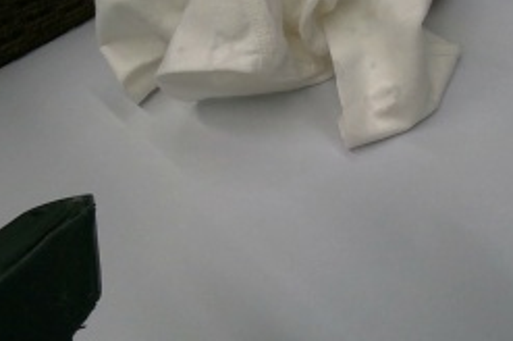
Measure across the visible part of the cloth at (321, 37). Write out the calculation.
Real size ≈ 19.8 cm
Edge pixels: (98, 37), (443, 37)
Apparent size = 443 - 98 = 345 px
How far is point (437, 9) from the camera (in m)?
0.28
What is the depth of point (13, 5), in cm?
31.1
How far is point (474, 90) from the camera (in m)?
0.23
